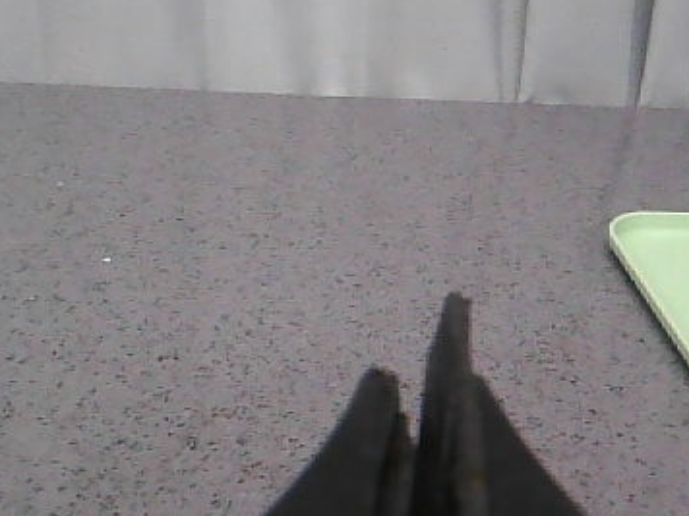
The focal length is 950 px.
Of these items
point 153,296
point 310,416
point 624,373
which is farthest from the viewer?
point 153,296

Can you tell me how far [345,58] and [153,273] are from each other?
1.088 feet

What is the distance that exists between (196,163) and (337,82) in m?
0.189

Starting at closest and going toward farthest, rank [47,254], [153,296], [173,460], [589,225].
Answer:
[173,460]
[153,296]
[47,254]
[589,225]

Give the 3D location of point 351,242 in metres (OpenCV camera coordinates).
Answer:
(0.004, -0.009, 0.565)

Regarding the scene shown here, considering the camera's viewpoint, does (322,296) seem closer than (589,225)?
Yes

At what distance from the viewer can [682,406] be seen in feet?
1.423

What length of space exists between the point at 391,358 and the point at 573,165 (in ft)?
0.972

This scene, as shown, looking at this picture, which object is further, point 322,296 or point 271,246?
point 271,246

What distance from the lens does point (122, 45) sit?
2.512 feet

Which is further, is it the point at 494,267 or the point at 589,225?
the point at 589,225

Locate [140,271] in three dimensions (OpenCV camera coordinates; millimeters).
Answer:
(-109, 7, 525)

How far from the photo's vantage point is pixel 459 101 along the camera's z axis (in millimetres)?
801

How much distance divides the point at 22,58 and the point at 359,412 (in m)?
0.721

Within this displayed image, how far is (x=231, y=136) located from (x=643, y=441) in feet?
1.308

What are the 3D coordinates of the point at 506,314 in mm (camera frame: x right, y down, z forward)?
(86, 30, 499)

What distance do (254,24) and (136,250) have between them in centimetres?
29.3

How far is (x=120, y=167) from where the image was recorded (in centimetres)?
64.2

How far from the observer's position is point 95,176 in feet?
2.061

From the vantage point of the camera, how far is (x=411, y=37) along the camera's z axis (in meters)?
0.781

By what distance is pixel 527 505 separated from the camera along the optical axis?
0.086m

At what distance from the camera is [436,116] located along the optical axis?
764 mm

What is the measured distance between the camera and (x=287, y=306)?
1.638 feet
